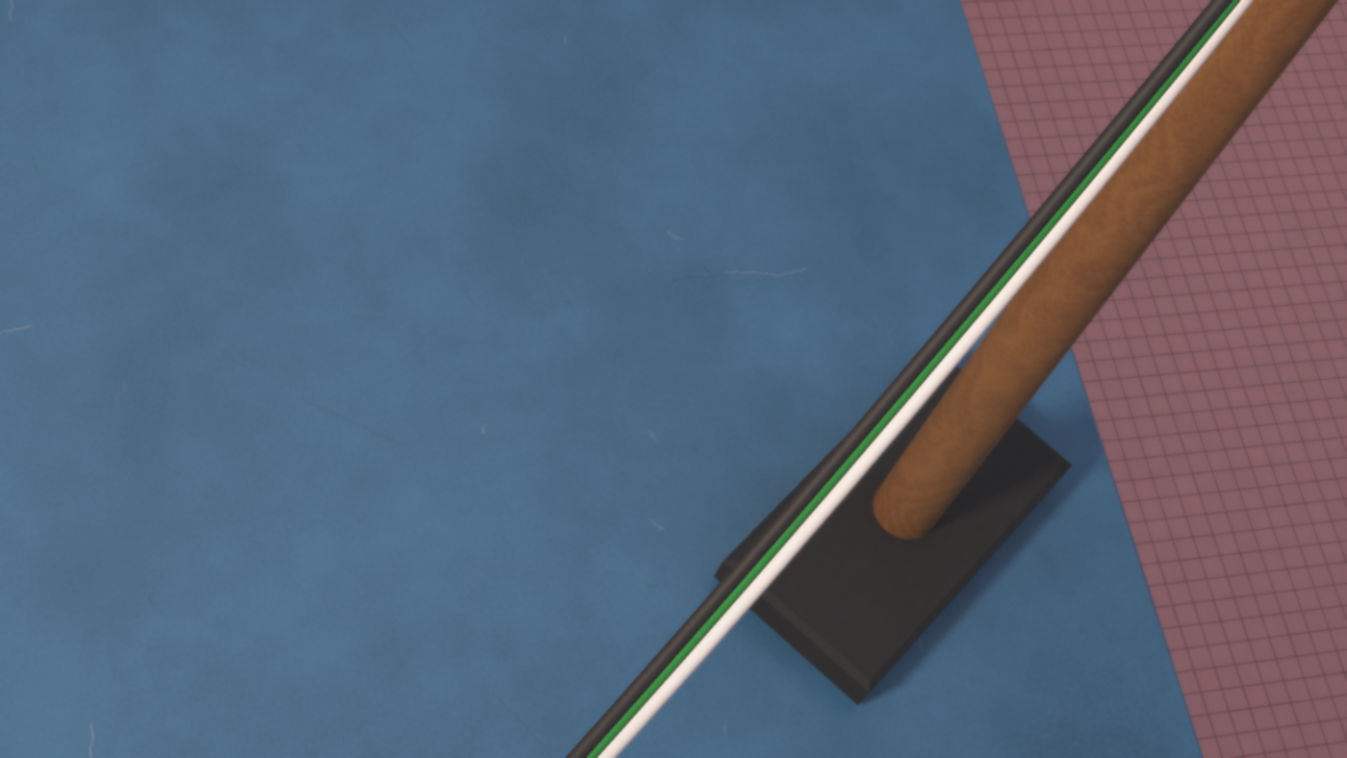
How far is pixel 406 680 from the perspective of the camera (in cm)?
66.2

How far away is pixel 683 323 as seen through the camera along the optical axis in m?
0.738

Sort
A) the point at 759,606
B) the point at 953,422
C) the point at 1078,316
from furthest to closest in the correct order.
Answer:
the point at 759,606 > the point at 953,422 > the point at 1078,316

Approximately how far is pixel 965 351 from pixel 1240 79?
0.299 feet

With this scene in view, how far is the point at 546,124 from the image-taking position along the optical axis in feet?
2.498

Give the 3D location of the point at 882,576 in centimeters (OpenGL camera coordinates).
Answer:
(6.1, -5.8, -69.4)

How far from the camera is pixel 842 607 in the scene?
686 millimetres

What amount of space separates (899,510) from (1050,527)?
0.067 meters

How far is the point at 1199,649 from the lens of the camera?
57.34 inches

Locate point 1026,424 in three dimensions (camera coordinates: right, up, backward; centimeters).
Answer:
(11.2, -1.4, -74.9)

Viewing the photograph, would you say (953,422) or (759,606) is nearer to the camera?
(953,422)

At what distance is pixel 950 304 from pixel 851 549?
0.107 m

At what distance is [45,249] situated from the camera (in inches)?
27.53

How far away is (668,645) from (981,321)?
0.093 m

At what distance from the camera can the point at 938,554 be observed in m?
0.702

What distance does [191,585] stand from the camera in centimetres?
66.0

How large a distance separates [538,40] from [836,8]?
0.108 meters

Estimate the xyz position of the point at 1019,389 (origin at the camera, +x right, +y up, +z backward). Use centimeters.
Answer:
(9.1, -0.3, -62.0)

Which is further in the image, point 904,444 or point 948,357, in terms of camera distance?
point 904,444

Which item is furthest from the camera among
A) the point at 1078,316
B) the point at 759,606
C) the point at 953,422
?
the point at 759,606

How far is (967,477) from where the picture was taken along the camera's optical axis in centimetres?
66.9

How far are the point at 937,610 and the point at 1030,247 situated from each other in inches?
11.02

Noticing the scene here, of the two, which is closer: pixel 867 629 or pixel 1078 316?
pixel 1078 316
